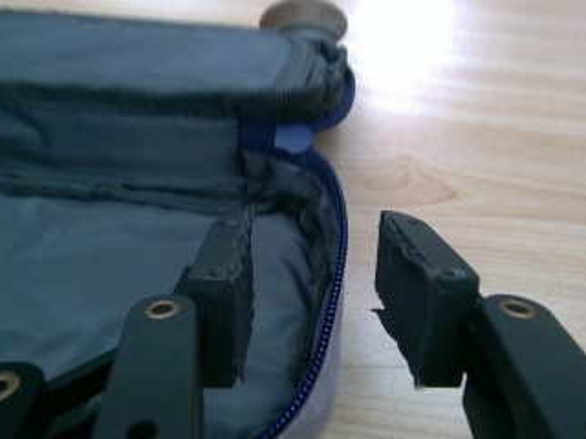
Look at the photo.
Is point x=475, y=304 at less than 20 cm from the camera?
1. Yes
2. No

1

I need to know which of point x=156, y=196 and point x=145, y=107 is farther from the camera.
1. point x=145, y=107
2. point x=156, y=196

2

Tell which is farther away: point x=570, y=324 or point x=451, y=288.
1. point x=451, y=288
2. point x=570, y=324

2

